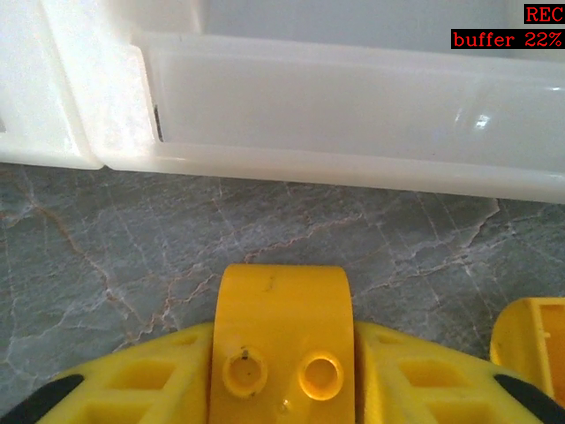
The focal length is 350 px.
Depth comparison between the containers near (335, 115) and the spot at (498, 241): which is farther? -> the spot at (498, 241)
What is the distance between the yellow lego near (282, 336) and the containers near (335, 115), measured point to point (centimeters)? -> 4.7 cm
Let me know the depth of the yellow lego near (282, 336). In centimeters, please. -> 7.4 cm
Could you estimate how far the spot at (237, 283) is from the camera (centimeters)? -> 8.1 cm
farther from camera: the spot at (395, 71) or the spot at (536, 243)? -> the spot at (536, 243)
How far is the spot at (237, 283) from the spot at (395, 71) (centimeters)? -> 5.6 cm
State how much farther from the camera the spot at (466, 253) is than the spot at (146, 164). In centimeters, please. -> 2.6 cm
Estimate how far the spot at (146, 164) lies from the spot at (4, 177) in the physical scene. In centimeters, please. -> 6.3 cm
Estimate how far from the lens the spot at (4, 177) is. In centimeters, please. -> 10.4 cm
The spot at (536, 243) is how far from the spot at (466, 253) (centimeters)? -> 2.1 cm
